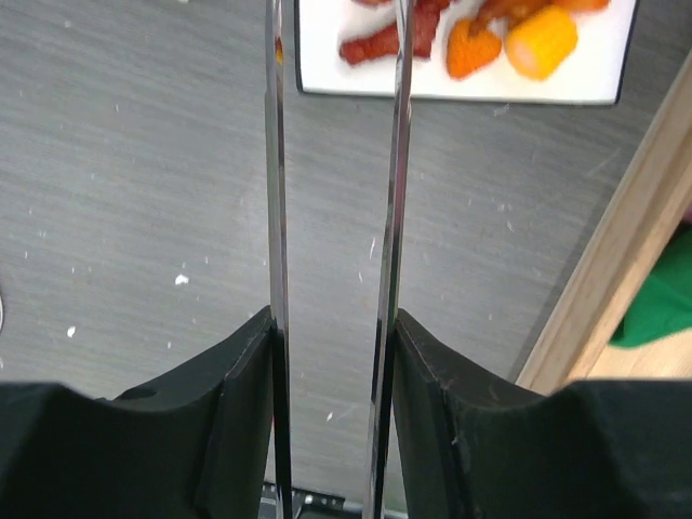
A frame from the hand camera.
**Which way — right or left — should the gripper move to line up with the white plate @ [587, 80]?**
right

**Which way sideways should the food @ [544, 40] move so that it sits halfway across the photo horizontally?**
left

